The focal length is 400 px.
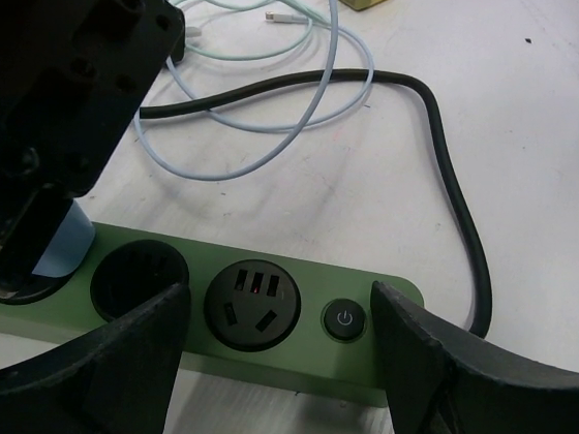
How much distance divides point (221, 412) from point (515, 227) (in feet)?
0.57

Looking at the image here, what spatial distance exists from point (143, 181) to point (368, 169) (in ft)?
0.41

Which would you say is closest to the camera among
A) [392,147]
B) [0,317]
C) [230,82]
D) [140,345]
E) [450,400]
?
[450,400]

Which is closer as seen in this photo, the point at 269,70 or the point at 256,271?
the point at 256,271

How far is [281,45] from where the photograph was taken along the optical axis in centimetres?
29.5

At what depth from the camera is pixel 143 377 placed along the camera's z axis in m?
0.10

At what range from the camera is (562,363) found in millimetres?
171

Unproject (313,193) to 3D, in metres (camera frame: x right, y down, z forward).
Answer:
(0.013, -0.013, 0.220)

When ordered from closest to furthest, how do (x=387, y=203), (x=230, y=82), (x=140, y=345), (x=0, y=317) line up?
(x=140, y=345) → (x=0, y=317) → (x=387, y=203) → (x=230, y=82)

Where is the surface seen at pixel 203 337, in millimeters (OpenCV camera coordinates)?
(-31, 44, 147)

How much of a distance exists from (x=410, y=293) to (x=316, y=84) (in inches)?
6.67

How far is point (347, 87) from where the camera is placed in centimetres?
27.1

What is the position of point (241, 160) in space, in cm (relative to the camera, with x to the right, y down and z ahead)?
(-2.7, -3.2, 23.2)

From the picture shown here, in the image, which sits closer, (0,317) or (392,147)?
(0,317)

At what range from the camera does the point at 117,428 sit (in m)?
0.09

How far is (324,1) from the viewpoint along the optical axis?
331mm

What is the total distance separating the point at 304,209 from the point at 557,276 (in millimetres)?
133

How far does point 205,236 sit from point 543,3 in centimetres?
36.1

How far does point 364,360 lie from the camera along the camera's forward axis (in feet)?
0.47

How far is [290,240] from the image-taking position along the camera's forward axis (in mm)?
203

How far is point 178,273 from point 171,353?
37 millimetres

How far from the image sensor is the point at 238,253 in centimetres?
16.5

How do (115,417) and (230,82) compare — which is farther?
(230,82)
